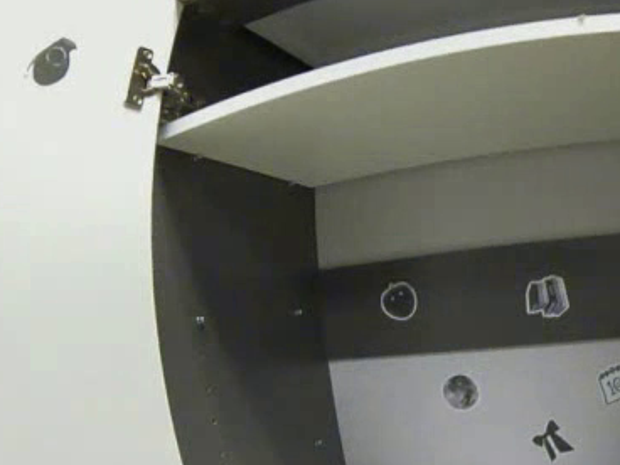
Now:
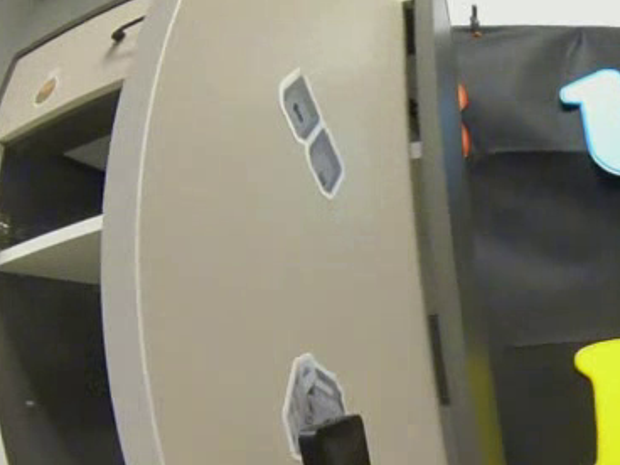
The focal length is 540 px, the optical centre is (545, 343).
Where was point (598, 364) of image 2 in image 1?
out of view
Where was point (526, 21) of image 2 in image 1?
out of view
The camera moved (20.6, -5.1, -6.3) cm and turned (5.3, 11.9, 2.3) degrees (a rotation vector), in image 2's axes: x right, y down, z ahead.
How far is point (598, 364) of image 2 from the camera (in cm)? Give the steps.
In image 1: out of view, so can't triangulate
Estimated depth ≈ 102.2 cm
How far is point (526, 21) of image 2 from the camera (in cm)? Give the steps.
In image 1: out of view, so can't triangulate
Estimated depth ≈ 104.8 cm
